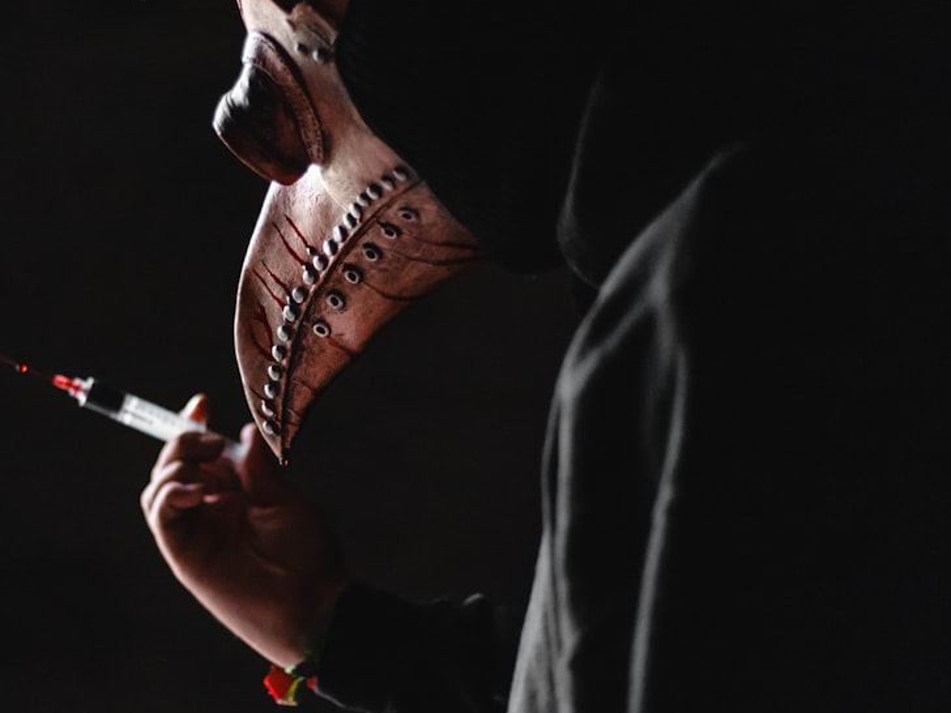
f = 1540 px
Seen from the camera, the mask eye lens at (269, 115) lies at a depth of 72.3 centimetres.
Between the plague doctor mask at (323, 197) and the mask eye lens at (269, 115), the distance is 5.0 centimetres.
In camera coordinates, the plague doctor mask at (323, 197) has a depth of 74.7 centimetres.
